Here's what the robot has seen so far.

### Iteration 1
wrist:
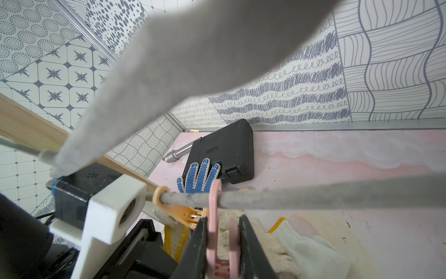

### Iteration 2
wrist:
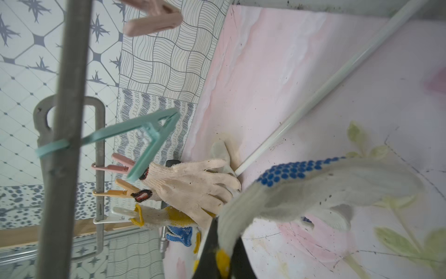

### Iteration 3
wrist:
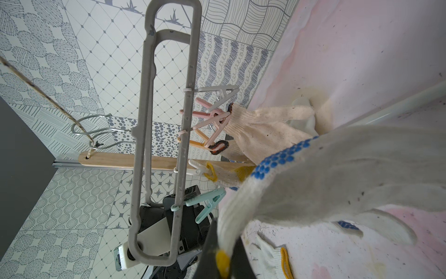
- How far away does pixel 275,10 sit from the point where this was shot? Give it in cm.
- I'd estimate 45.2 cm.
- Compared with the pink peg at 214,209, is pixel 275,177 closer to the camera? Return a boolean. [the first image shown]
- false
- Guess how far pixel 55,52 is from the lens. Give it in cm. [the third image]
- Estimated at 49.1 cm.
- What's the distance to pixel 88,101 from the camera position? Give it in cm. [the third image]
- Approximately 63.3 cm.
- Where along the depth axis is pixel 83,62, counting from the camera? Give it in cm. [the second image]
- 8.7 cm or so.
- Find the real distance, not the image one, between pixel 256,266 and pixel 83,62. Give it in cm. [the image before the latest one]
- Close to 38.8 cm.
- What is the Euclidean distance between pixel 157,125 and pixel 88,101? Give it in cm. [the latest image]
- They're about 27.4 cm apart.
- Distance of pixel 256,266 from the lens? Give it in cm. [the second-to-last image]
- Around 31.1 cm.
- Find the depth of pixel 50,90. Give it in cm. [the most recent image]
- Approximately 58.5 cm.
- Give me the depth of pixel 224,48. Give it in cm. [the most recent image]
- Pixel 224,48 sits about 51.8 cm away.
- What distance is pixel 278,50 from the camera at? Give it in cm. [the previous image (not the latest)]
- Depth: 30.4 cm.
